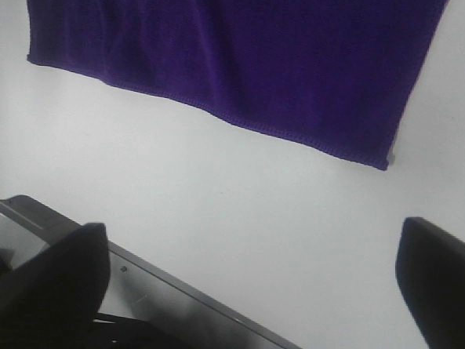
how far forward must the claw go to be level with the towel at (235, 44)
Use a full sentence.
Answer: Only counting the approach direction, the towel at (235, 44) is forward of the fingertip plane by 6.4 in.
